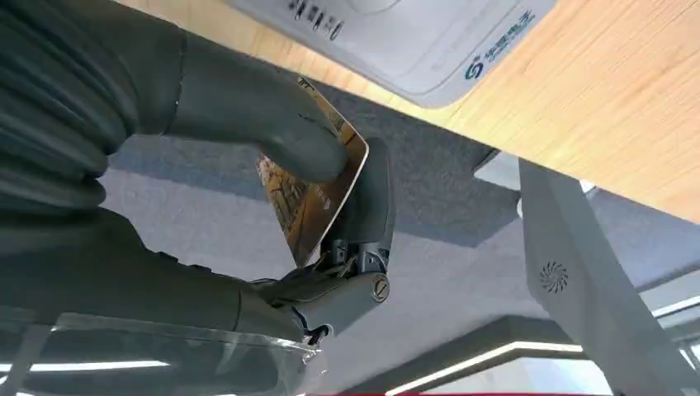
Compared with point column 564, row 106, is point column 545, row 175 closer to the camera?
No.
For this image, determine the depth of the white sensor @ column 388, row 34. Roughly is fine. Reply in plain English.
About 6 in.
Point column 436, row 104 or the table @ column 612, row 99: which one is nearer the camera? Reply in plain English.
Point column 436, row 104 is closer.
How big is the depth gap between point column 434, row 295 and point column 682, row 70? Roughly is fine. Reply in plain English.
Point column 434, row 295 is farther by 76 in.
